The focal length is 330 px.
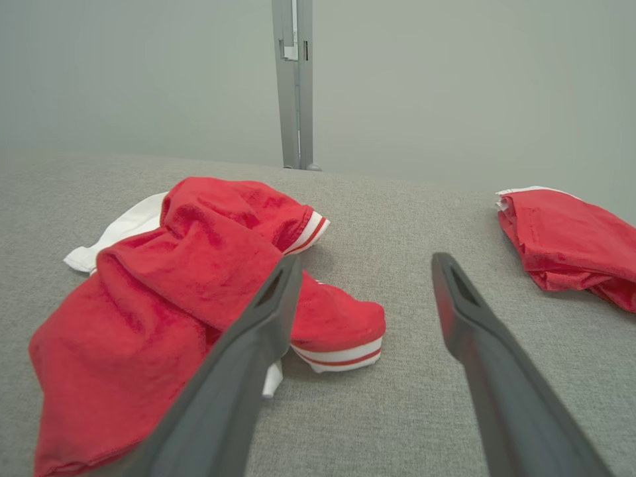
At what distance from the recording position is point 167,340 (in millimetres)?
162

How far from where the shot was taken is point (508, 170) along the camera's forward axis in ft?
2.238

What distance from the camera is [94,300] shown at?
175 millimetres

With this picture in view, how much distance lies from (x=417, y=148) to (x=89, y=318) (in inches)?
26.08

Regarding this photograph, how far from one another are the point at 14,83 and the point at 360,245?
907mm

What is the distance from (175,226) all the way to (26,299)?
6.05 inches

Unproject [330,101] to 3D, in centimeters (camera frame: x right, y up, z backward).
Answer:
(2.7, 28.4, -67.1)

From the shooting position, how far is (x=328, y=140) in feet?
2.360

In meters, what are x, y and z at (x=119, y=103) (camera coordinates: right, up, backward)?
(-0.430, 0.294, -0.742)

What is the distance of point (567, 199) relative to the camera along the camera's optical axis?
12.39 inches

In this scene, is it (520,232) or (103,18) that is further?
(103,18)

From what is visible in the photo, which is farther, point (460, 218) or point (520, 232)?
point (460, 218)

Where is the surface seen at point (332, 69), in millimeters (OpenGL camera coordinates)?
(30, 332, -636)

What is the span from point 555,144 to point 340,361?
2.342 ft

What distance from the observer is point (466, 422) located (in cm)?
18.2

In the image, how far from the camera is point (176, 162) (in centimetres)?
45.3

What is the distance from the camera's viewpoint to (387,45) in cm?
59.5

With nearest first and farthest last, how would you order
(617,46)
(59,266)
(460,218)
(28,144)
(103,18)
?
(59,266) → (460,218) → (617,46) → (103,18) → (28,144)

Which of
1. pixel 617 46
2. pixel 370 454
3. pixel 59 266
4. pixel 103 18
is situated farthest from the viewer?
pixel 103 18

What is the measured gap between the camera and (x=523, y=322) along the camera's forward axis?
0.239m

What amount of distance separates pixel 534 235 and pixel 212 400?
308mm

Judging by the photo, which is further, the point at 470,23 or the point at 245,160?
the point at 245,160

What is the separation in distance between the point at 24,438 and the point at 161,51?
2.280 feet
